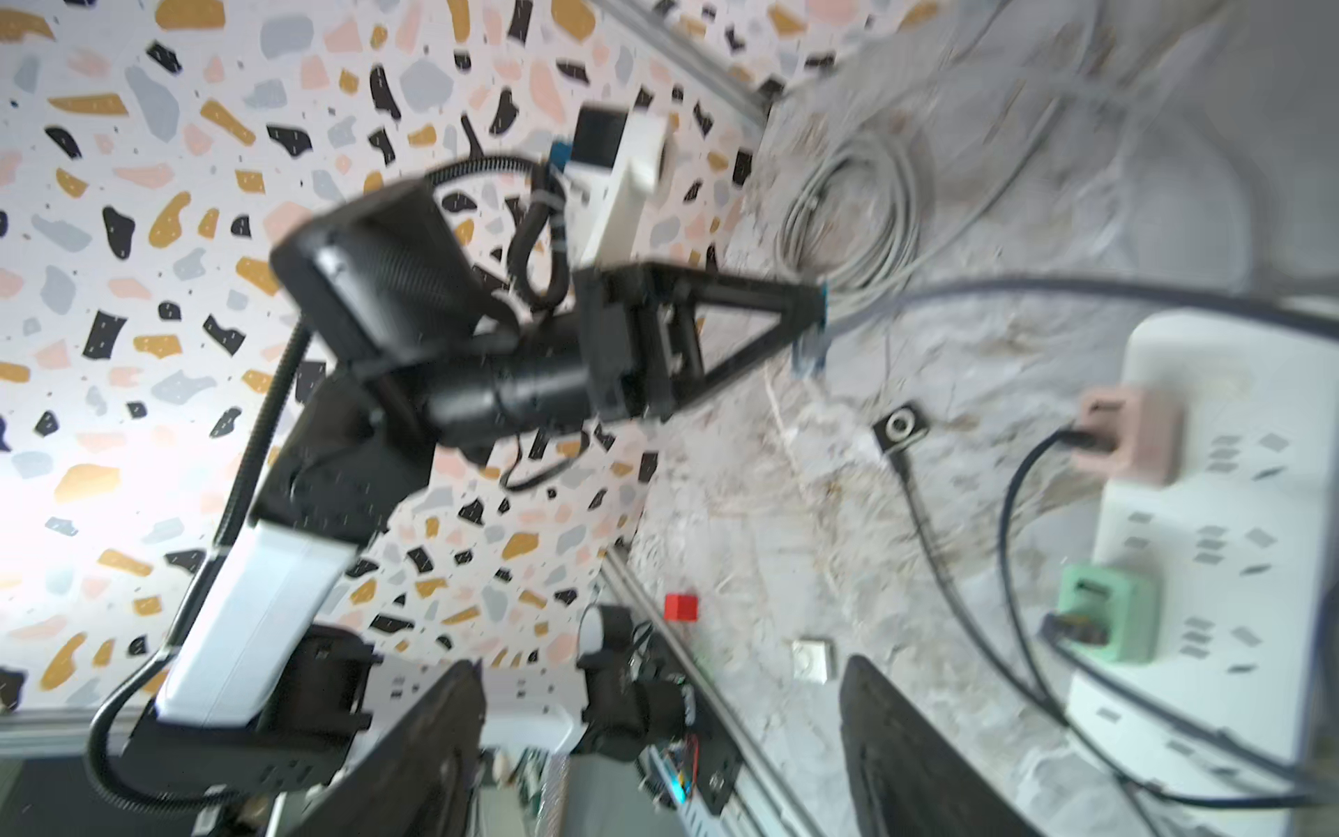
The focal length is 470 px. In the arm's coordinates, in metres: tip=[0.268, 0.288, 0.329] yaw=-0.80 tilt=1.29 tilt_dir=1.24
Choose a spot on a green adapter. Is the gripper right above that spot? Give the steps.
Green adapter: at (1109, 600)
Going straight down, the gripper lands at: (1161, 719)
Error right in the image ≈ 0.012 m, after correcting for the viewing angle (in raw pixels, the point is left of the landing spot)
Error up in the image ≈ 0.044 m
Image right, in the arm's axes = (cos(yaw), sin(yaw)) = (cos(-0.80), sin(-0.80)) = (0.697, -0.717)
Image up, in the arm's axes = (-sin(yaw), cos(yaw)) = (0.717, 0.697)
Move = error right × image right + error up × image up = 0.012 × (0.697, -0.717) + 0.044 × (0.717, 0.697) = (0.040, 0.022) m
Target = tip + move = (0.268, 0.288) + (0.040, 0.022) = (0.308, 0.310) m
Distance to move = √(0.040² + 0.022²) = 0.046 m
Lined up (within 0.02 m)? 0.046 ≥ 0.02, so no
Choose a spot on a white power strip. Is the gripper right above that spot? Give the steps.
White power strip: at (1215, 562)
Going straight down, the gripper lands at: (1161, 719)
Error right in the image ≈ 0.046 m
Error up in the image ≈ 0.059 m
Image right, in the arm's axes = (cos(yaw), sin(yaw)) = (cos(-0.80), sin(-0.80)) = (0.697, -0.717)
Image up, in the arm's axes = (-sin(yaw), cos(yaw)) = (0.717, 0.697)
Move = error right × image right + error up × image up = 0.046 × (0.697, -0.717) + 0.059 × (0.717, 0.697) = (0.074, 0.008) m
Target = tip + move = (0.268, 0.288) + (0.074, 0.008) = (0.342, 0.296) m
Distance to move = √(0.074² + 0.008²) = 0.074 m
Lined up (within 0.02 m)? 0.074 ≥ 0.02, so no
